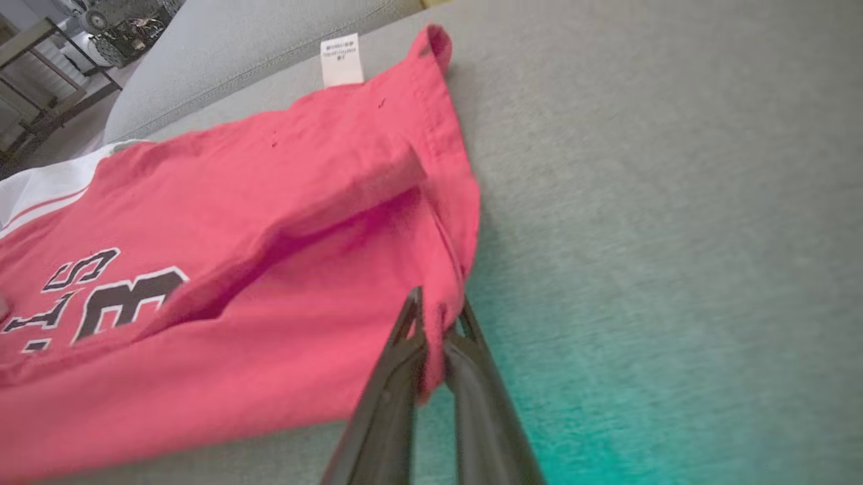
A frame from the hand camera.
depth to the white care label (cm)	21.1
depth to the garment at (211, 283) (cm)	13.4
the white care label width, estimated (cm)	2.5
